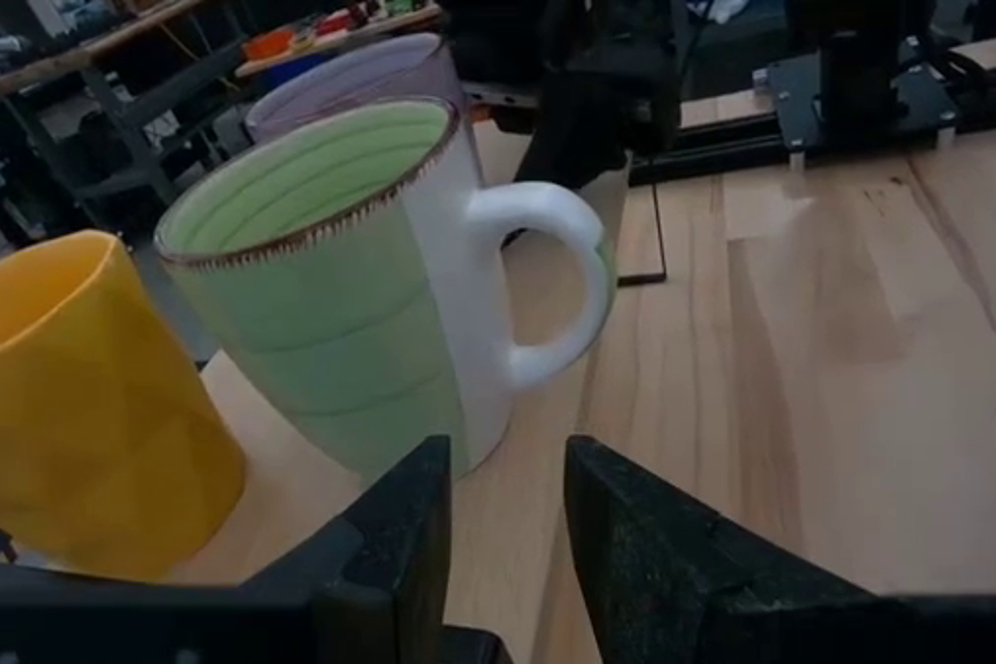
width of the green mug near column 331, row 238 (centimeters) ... 10.8
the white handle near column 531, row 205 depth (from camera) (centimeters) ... 15.7
